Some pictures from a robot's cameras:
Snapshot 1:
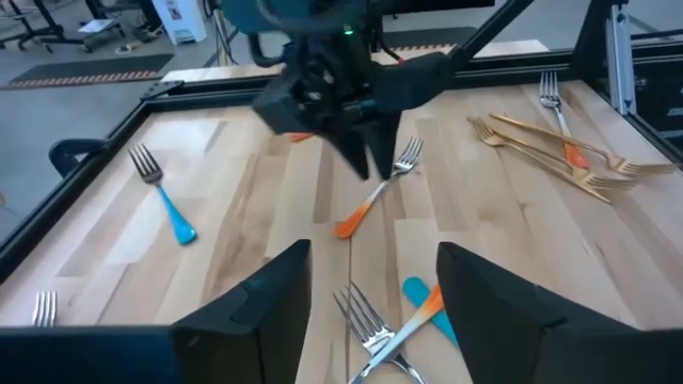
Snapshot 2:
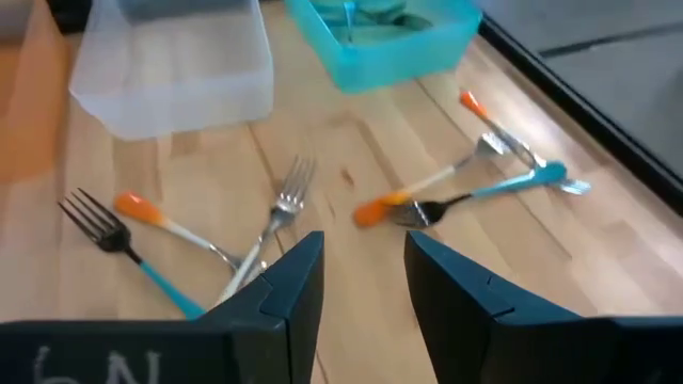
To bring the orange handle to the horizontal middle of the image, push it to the right.
